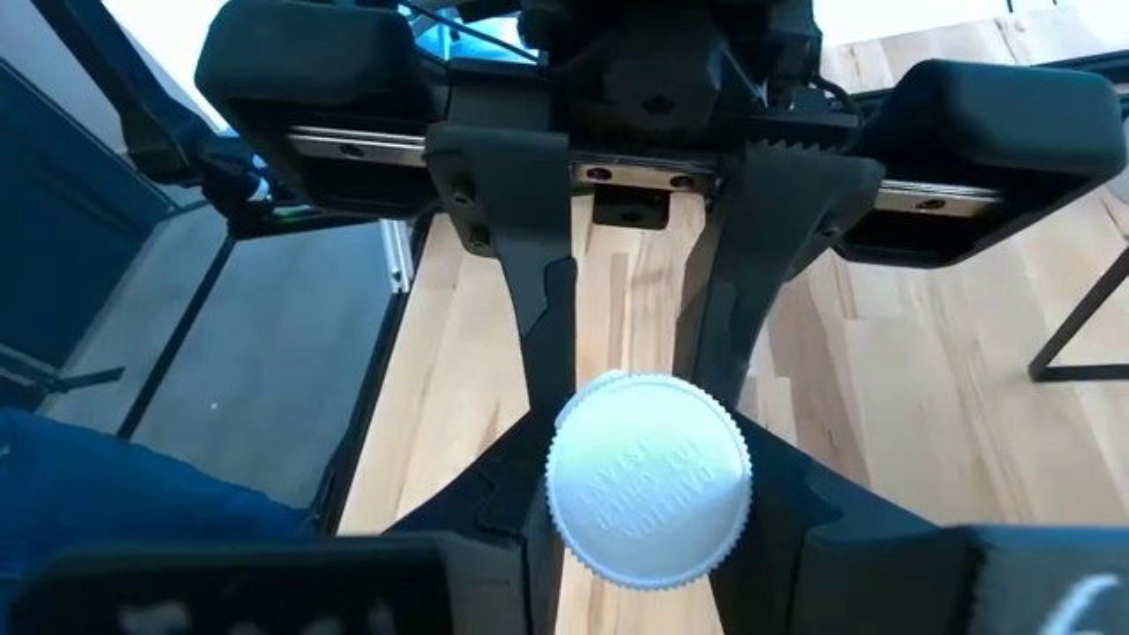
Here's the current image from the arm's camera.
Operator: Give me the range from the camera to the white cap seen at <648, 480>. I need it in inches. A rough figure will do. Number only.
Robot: 3
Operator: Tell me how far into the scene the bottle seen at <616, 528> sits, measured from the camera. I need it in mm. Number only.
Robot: 70
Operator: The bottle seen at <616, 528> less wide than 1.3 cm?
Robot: no
